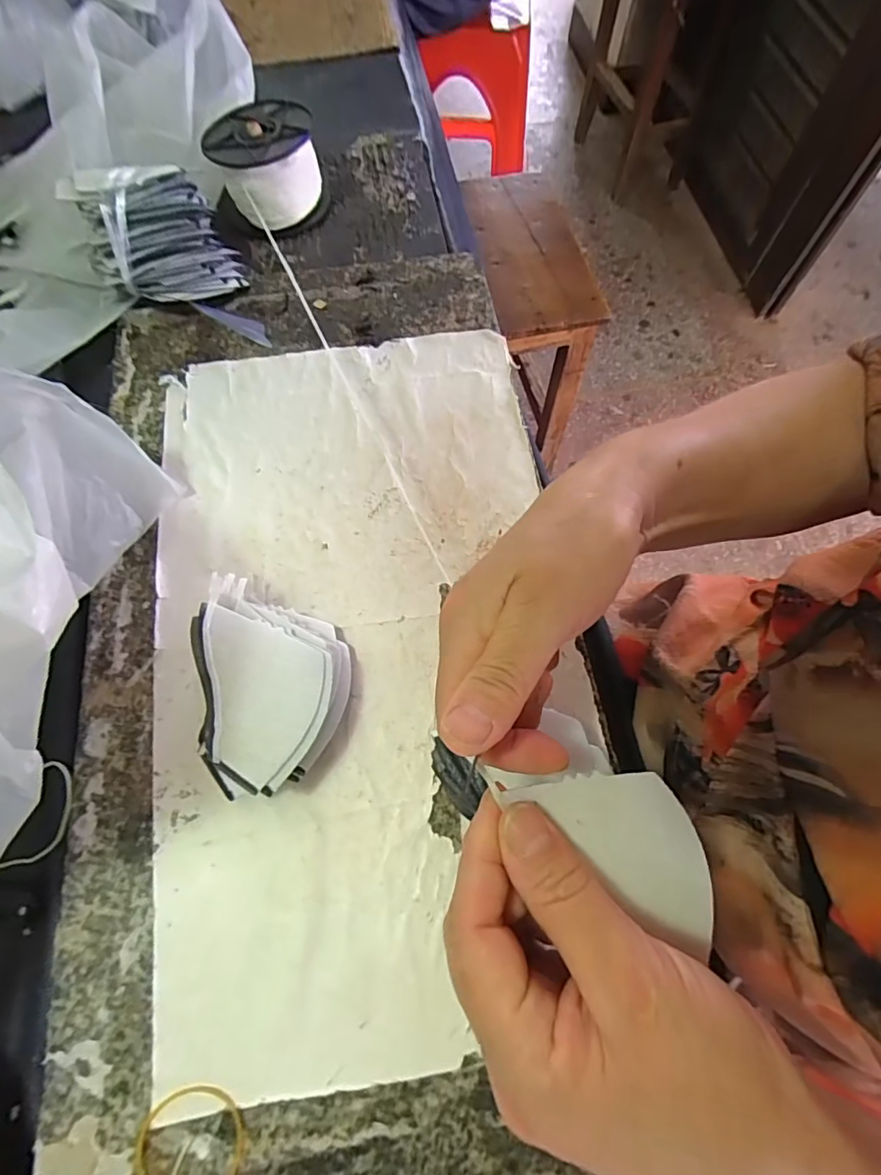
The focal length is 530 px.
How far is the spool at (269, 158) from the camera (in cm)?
45.3
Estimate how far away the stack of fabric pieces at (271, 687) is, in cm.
28.8
